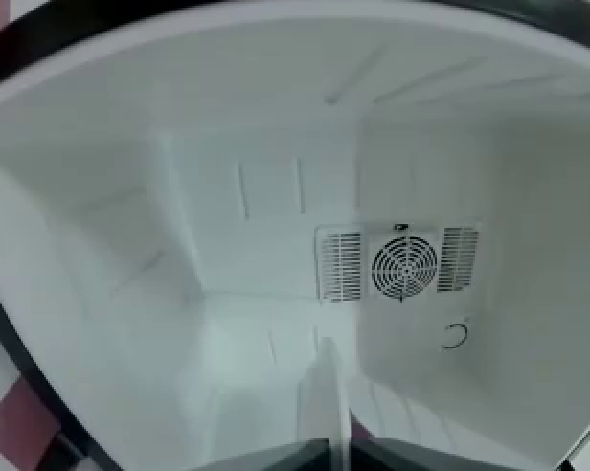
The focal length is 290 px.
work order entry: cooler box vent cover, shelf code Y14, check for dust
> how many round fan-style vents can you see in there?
there's just one round vent.
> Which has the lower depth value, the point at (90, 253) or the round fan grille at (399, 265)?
The point at (90, 253).
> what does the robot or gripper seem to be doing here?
it seems to be reaching into an empty white container, maybe to put something in or check inside.
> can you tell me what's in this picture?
it's a view into an empty white plastic container with a round vent and slotted panels on the inside, and part of a gripper at the bottom edge.
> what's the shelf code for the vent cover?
it's Y14.
